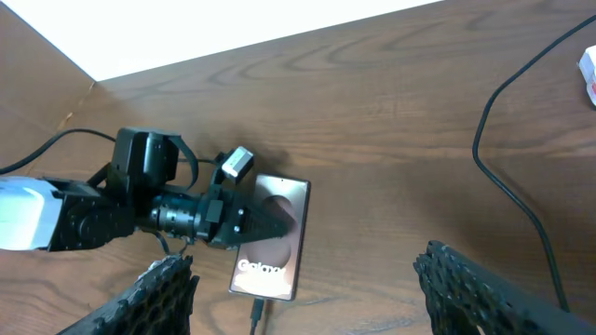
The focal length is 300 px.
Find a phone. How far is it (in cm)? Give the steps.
Location: (267, 259)
Edges: (261, 296), (280, 177)
Size in pixels = sqrt((280 - 261)^2 + (296 - 177)^2) = 121 px
Real size: about 16.1 cm
Depth = focal length * real size / size in pixels = 300 * 16.1 / 121 = 39.9 cm
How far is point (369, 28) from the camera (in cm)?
59.1
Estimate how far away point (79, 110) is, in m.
0.88
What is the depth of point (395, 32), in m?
0.56
